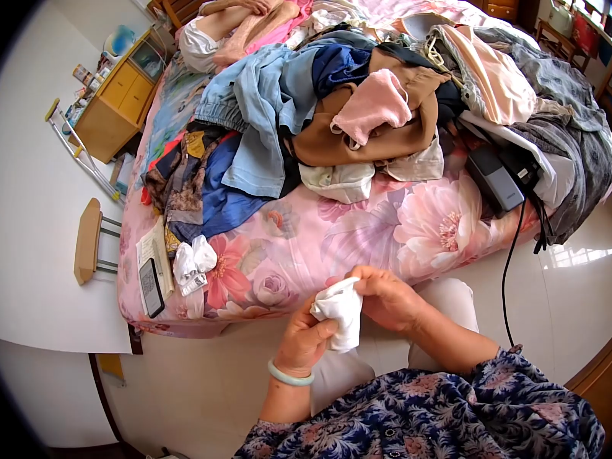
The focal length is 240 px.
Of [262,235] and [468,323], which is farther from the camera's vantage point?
[262,235]

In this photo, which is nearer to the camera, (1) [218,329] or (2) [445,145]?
(2) [445,145]

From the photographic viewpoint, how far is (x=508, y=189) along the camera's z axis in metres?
0.28

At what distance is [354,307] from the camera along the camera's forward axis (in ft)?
0.94

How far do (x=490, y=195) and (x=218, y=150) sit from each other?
578 mm

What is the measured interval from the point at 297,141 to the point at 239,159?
13.2 cm

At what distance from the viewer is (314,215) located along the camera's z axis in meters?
0.43

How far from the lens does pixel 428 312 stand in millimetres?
286

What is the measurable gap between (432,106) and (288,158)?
0.30 metres

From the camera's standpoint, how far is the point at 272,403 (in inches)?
11.53

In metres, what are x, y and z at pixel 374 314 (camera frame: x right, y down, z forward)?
(0.102, 0.130, 0.328)

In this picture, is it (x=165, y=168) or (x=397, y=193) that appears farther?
(x=165, y=168)

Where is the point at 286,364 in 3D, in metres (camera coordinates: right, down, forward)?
(-0.032, 0.197, 0.303)

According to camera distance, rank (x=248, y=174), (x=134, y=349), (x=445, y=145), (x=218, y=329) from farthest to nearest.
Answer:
(x=134, y=349)
(x=218, y=329)
(x=248, y=174)
(x=445, y=145)

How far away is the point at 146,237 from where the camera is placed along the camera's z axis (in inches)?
24.78

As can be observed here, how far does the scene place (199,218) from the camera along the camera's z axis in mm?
494

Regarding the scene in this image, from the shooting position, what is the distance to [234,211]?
0.50 metres

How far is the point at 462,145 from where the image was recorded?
1.198 feet

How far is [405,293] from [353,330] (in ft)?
0.27

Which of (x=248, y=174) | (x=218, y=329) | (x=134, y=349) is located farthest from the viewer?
(x=134, y=349)

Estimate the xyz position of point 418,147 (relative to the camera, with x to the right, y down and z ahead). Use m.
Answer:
(0.183, -0.135, 0.335)

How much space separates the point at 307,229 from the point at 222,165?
250mm

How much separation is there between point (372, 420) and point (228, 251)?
1.351 feet
